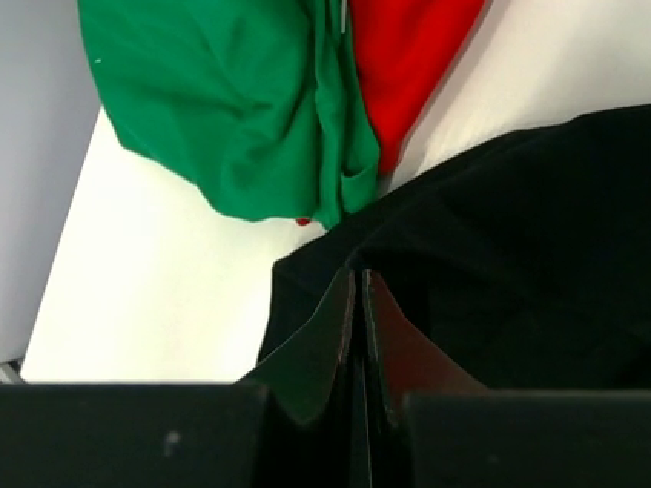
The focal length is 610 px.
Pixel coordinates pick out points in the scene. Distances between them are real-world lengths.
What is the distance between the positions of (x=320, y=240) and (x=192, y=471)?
1.036 feet

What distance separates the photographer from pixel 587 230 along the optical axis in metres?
0.262

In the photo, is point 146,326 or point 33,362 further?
point 33,362

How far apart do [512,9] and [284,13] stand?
0.114m

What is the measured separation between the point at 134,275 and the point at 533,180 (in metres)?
0.325

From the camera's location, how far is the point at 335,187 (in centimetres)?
32.3

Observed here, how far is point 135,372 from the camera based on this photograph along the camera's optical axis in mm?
493

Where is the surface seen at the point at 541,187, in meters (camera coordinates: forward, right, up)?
(0.266, 0.098, 0.025)

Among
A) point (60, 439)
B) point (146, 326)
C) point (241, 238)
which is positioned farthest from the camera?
point (146, 326)

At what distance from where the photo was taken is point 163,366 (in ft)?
1.547

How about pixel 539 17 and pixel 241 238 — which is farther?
pixel 241 238

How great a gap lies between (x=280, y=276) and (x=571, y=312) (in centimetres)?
17.5

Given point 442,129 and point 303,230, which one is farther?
point 303,230

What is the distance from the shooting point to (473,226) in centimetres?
28.0

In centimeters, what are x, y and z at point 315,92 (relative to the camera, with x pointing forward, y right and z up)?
(30.4, -0.5, 7.7)

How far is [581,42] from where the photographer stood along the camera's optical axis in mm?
274

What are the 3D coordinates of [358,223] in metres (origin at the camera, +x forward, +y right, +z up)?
(0.331, 0.018, 0.012)

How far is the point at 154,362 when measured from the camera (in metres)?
0.477

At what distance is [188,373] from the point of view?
0.456 meters

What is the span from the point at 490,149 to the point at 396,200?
5.6 cm

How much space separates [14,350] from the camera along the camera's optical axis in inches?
24.54

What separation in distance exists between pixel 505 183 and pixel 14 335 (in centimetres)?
52.7

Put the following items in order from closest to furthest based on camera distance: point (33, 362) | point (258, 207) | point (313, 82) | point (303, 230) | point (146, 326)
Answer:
1. point (313, 82)
2. point (258, 207)
3. point (303, 230)
4. point (146, 326)
5. point (33, 362)
